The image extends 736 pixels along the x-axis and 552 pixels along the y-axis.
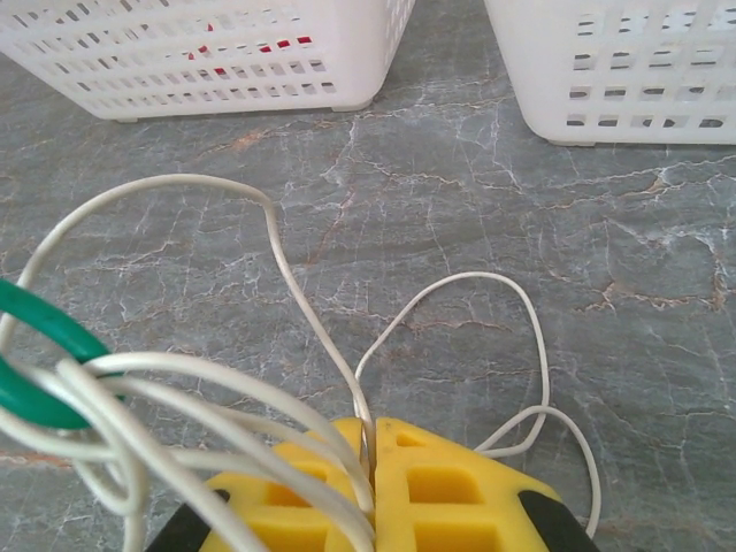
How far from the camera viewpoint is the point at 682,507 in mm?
109

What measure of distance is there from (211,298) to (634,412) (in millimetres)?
154

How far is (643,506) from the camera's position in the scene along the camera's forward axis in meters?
0.111

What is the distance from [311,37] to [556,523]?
0.189m

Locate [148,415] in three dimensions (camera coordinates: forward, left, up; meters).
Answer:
(0.160, 0.080, -0.051)

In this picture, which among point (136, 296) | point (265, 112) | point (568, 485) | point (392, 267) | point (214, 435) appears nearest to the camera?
point (568, 485)

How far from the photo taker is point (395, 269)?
6.71 inches

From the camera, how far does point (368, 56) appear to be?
0.664ft

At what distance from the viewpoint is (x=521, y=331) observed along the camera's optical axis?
145 millimetres

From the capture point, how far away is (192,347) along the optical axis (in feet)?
0.565

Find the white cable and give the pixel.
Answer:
(301, 301)

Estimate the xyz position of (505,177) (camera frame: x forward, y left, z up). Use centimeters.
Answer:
(18.4, -5.4, 3.9)

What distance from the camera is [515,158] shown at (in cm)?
18.9

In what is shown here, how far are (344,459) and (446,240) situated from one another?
0.118m

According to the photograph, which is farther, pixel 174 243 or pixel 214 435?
pixel 174 243

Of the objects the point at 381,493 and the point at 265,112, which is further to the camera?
the point at 265,112

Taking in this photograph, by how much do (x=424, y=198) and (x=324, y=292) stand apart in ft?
0.190

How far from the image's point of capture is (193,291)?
0.189 m
